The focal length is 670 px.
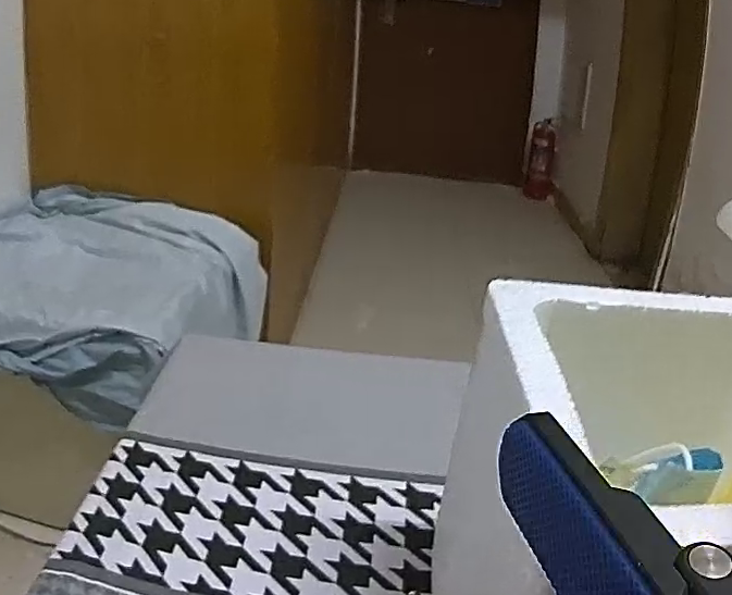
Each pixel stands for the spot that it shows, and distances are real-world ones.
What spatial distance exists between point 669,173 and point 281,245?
162.3 cm

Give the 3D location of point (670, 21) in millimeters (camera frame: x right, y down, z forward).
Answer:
(1343, -1091, 2455)

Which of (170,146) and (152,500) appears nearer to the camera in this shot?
(152,500)

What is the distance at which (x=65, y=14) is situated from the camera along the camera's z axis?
1258mm

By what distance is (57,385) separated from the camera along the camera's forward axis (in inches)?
40.11

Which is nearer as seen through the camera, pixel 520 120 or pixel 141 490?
pixel 141 490

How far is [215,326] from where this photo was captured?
4.178ft

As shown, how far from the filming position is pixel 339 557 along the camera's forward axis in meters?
0.359

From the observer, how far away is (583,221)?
10.302 ft

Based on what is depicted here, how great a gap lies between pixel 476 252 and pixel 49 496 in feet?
7.011

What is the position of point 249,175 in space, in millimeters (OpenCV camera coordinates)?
(-247, -260, 1402)

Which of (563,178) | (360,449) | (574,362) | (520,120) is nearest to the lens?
(574,362)

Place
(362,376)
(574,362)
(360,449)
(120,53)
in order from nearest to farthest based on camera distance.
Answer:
(574,362)
(360,449)
(362,376)
(120,53)

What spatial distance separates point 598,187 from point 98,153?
2.278 meters

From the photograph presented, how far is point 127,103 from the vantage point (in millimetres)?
1342

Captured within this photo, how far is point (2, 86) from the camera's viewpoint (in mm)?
1234

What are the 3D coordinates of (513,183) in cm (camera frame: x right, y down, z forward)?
(90.9, -66.3, 395.5)

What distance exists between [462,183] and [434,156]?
232 mm

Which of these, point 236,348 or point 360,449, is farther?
point 236,348

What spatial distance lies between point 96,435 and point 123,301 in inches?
9.43

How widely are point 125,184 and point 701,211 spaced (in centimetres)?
170.0

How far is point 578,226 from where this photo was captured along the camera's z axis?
324.0 cm

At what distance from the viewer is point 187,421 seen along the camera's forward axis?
17.95 inches
